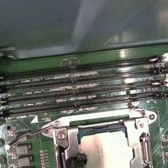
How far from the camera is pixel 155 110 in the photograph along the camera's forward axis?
17.6 centimetres

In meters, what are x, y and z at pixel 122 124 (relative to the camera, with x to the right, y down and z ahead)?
(0.033, 0.035, 0.166)

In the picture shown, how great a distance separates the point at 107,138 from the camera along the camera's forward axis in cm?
16.1

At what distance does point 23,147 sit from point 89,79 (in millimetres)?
82

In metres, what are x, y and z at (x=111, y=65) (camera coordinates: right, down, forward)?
(0.024, -0.016, 0.170)

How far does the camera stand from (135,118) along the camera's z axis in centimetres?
16.9

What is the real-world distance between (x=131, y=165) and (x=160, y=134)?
0.129ft

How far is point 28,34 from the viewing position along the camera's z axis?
0.358 feet

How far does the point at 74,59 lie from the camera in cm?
16.6

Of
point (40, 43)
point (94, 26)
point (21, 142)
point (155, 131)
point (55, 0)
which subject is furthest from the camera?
point (155, 131)

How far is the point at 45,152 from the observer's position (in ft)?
0.528

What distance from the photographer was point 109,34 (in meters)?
0.127

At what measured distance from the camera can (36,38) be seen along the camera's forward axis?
11.9 cm

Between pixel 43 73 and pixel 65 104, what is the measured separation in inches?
1.34

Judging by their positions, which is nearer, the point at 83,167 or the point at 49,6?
the point at 49,6

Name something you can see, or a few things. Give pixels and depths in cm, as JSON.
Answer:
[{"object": "cpu", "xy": [106, 154], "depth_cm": 16.1}]

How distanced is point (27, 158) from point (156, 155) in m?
0.116

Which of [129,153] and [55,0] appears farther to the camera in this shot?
[129,153]
